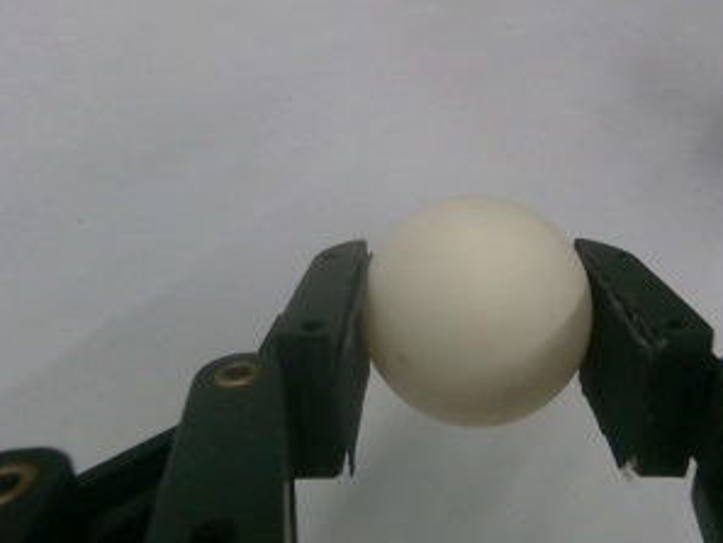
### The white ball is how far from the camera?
0.072 m

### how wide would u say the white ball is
0.034 m

